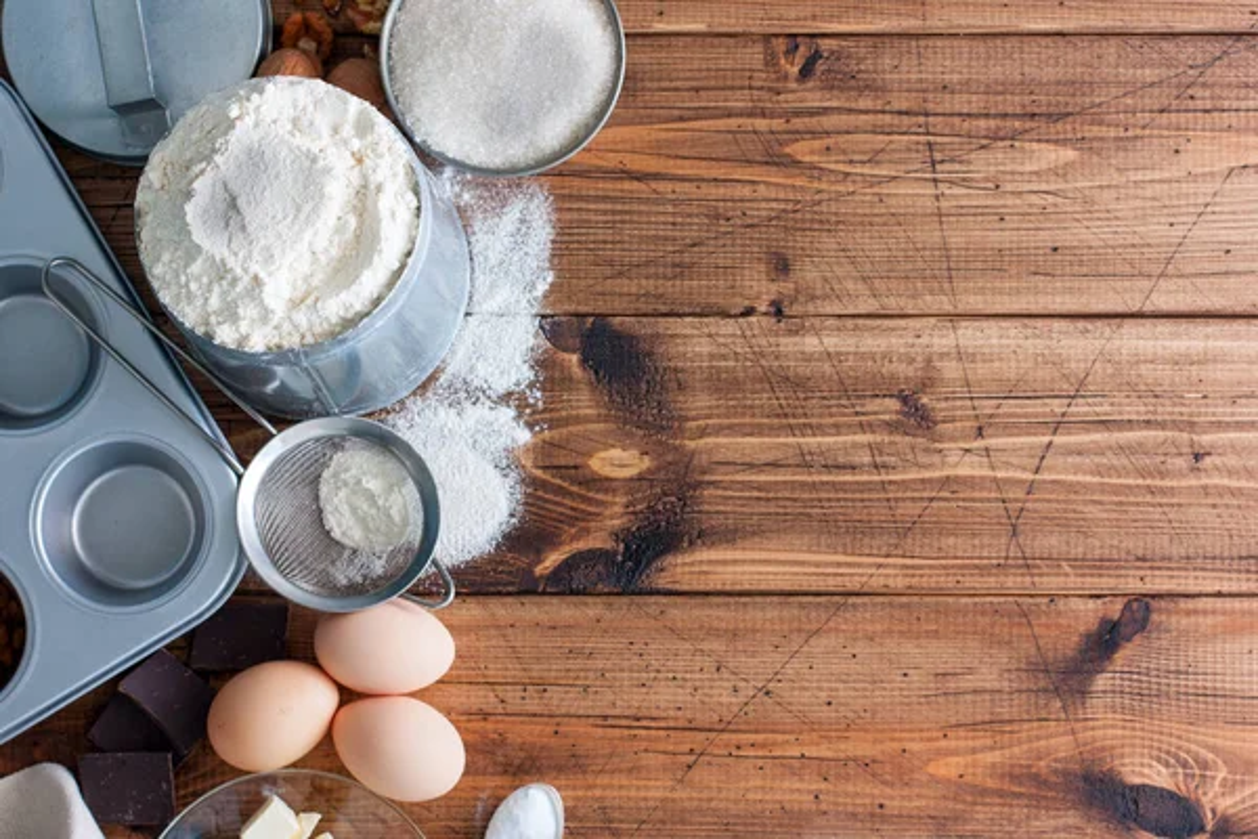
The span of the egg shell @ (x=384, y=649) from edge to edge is 4 centimeters.
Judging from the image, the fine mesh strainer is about 21 centimeters long.
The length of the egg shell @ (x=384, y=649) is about 6 centimeters.
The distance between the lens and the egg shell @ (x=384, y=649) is 70 centimeters.
